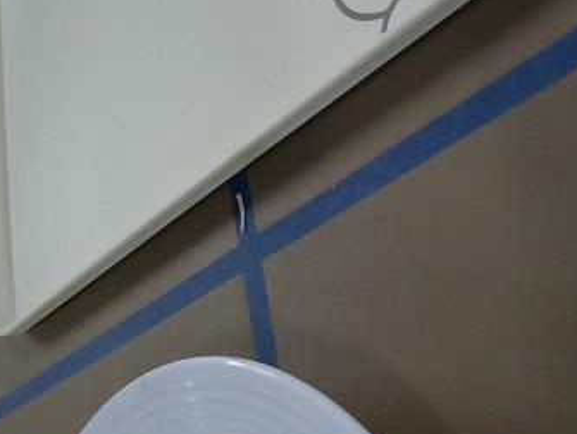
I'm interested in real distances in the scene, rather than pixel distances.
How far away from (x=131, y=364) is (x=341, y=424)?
159 millimetres

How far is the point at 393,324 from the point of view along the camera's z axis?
22.3 centimetres

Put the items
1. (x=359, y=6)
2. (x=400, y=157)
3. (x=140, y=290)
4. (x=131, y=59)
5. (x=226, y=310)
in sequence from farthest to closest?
(x=131, y=59)
(x=140, y=290)
(x=226, y=310)
(x=359, y=6)
(x=400, y=157)

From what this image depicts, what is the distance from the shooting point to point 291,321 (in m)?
0.26

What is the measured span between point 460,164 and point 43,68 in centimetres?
27.7

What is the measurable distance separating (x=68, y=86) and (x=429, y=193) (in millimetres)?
237

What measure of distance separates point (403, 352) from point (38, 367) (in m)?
0.23

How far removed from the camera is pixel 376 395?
22.3 centimetres

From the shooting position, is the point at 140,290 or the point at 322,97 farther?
the point at 140,290

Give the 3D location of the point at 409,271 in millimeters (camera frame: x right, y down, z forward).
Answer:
(34, 15, 223)

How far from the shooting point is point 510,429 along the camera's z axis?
0.621ft

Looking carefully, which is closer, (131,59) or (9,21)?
(131,59)

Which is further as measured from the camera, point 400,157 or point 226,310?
point 226,310

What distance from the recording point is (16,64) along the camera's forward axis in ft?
1.49

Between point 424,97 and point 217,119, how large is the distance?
0.316ft

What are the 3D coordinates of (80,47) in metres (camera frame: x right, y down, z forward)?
(-0.099, -0.080, 0.398)

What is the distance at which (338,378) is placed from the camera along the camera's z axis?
0.23m

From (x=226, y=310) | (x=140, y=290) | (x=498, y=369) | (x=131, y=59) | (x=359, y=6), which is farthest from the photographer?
(x=131, y=59)

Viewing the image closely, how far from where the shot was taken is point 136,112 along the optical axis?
1.136 feet

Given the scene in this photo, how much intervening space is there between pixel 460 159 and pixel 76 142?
223mm

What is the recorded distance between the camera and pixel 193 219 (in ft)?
1.00

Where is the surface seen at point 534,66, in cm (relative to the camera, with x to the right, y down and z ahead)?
(6.3, -3.8, 20.3)

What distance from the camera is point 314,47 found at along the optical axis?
26.7 cm
